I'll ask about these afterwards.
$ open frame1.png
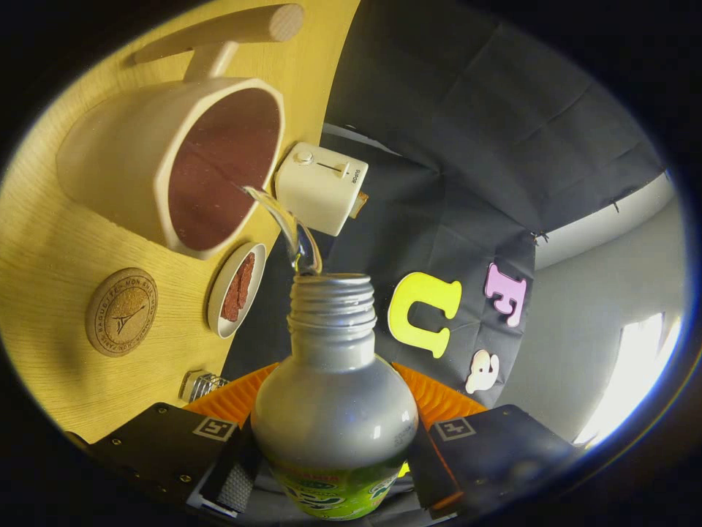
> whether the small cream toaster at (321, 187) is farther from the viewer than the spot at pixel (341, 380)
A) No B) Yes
B
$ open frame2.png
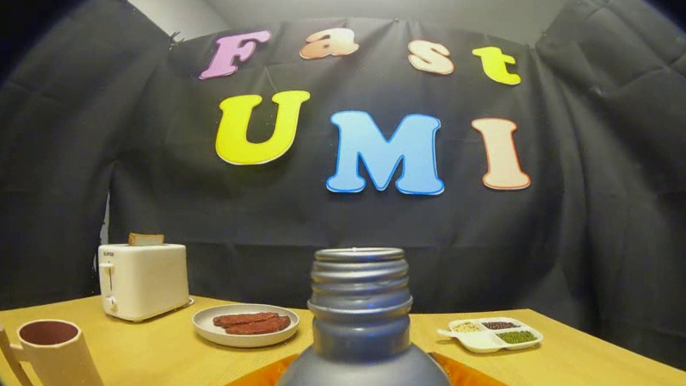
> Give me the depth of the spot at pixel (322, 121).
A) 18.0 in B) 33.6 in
B
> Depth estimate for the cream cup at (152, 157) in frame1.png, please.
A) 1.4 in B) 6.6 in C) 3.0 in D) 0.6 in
A
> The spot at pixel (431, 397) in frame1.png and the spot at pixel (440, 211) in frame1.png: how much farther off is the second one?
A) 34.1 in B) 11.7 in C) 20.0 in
A
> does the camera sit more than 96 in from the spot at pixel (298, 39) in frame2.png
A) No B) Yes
A
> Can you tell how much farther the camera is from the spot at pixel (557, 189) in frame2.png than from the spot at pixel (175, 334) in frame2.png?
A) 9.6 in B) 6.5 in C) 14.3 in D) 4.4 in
C
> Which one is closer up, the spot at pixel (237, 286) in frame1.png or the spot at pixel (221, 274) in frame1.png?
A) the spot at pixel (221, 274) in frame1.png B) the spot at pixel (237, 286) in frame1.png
A
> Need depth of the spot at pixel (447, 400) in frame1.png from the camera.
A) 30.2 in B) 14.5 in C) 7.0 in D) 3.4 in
D
